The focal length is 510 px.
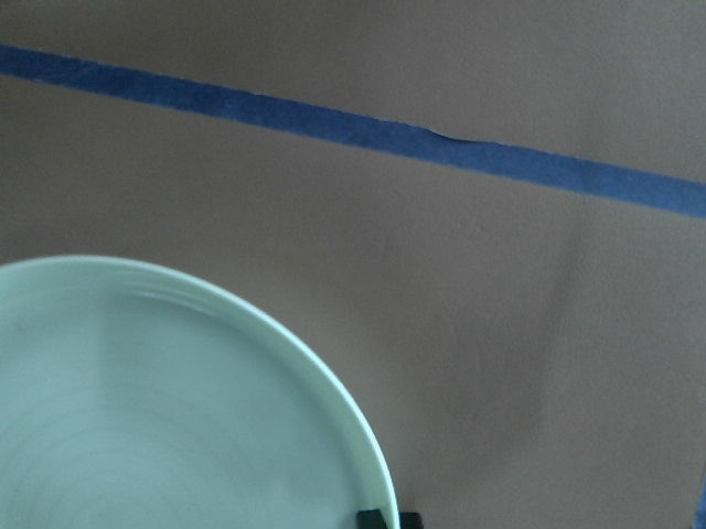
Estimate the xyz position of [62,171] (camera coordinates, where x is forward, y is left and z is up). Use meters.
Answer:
(0.179, 0.102, 0.034)

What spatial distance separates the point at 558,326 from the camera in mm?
160

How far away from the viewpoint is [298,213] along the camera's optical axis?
0.170 meters

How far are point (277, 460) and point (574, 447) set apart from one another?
3.68 inches

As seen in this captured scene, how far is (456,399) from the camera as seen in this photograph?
0.163m

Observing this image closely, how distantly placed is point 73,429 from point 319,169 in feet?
0.393

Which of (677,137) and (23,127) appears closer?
(677,137)

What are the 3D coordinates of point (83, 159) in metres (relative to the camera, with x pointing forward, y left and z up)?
(0.178, 0.094, 0.038)

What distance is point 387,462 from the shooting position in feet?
0.547

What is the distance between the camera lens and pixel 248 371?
6.50 inches

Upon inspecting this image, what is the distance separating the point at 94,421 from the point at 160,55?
126 millimetres

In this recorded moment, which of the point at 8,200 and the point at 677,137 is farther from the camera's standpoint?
the point at 8,200

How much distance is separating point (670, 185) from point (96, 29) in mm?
197

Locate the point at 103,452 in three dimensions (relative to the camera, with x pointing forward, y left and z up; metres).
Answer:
(0.171, 0.083, -0.062)

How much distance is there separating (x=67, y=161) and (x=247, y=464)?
0.121m

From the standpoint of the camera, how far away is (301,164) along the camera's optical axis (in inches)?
6.68

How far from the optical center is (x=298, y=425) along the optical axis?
0.538 ft

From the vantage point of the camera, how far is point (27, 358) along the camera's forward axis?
0.171 metres

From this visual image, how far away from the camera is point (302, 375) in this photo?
0.537 ft

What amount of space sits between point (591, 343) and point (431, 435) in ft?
0.190
